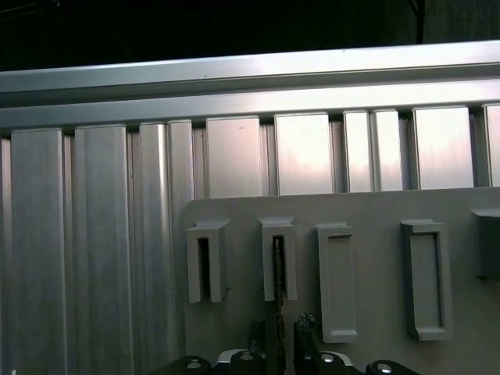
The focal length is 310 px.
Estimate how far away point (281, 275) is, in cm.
15.3
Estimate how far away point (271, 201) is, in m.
0.172
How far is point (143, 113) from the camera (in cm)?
18.1
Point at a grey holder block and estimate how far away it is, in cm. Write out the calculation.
Location: (426, 251)
Opposite edges: (424, 219), (430, 339)
Apparent size = √((430 - 424)² + (339 - 219)²) = 120 px
True size ≈ 6.1 cm
Distance from the camera = focal length × true size / apparent size = 310 × 6.1 / 120 = 15.8 cm
